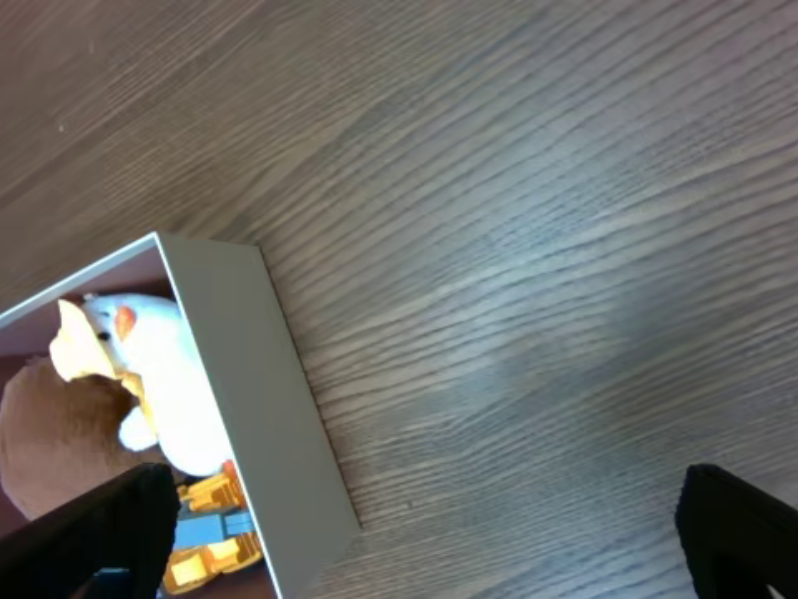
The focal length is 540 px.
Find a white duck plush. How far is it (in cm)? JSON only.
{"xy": [137, 321], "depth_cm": 30.5}
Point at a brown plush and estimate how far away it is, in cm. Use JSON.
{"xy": [60, 451], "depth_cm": 30.0}
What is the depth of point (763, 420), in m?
0.27
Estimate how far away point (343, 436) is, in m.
0.34
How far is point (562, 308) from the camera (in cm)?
30.0
